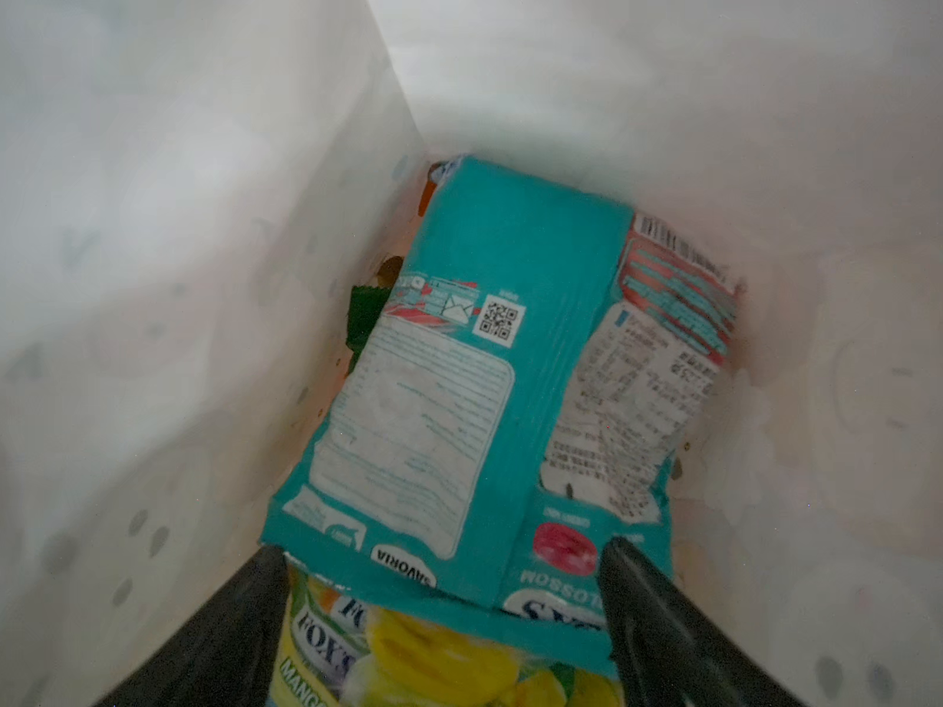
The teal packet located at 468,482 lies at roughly 11 cm from the camera.
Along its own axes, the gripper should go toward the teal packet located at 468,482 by 1 cm right and 0 cm up.
